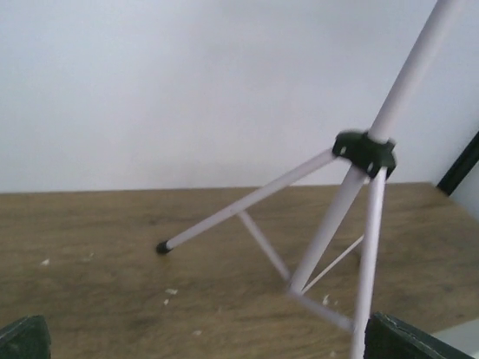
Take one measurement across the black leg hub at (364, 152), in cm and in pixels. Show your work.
Real span ≈ 5.8 cm
Opposite edges: (335, 142), (396, 164)
Apparent span = √((396 - 335)² + (164 - 142)²) = 65 px
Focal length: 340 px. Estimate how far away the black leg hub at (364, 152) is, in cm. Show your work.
Depth = focal length × real span / apparent span = 340 × 5.8 / 65 = 30.3 cm
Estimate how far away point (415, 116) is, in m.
0.708
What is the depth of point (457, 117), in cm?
74.2
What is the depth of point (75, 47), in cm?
46.3
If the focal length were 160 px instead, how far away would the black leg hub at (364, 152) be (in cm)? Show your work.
Depth = focal length × real span / apparent span = 160 × 5.8 / 65 = 14.3 cm
